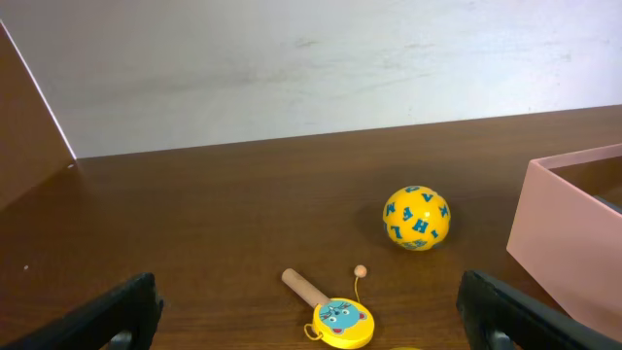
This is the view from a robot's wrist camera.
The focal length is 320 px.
[request] Pixel 20,328 vs pixel 13,255: is the first one farther from the camera? Write 1 for yes and 0 for no.
[reply] 0
[request] What's the as-the-crow-flies distance from pixel 536,291 to pixel 115,237 (cm)?
[reply] About 49.2 cm
[request] What is the distance between the camera and pixel 115,237 (cm)?
[reply] About 42.6 cm
[request] distance camera pixel 256,25
I need it in cm.
[reply] About 55.5 cm
[request] Find the distance between pixel 261,98 and the camera. I need it in cm.
[reply] About 61.4 cm
[request] Can you tell how far pixel 536,291 is from the camera (cm)?
[reply] About 27.9 cm
[request] I'd like the distance from the camera to pixel 402,247. I need it in cm.
[reply] About 34.6 cm
